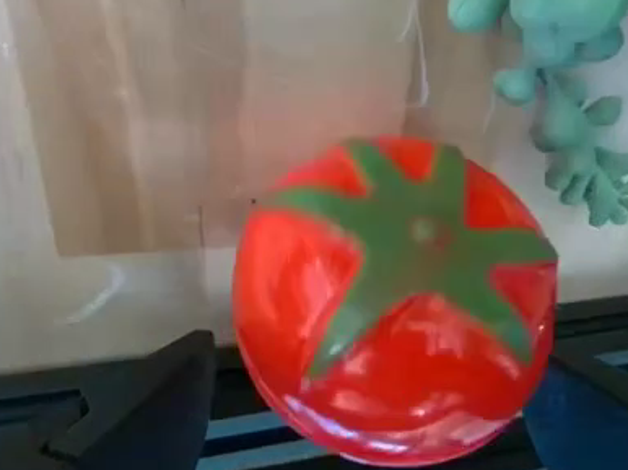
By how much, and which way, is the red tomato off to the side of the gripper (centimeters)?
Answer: It comes to 0.1 centimetres to the right.
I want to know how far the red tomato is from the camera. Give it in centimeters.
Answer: That's 7.4 centimetres.
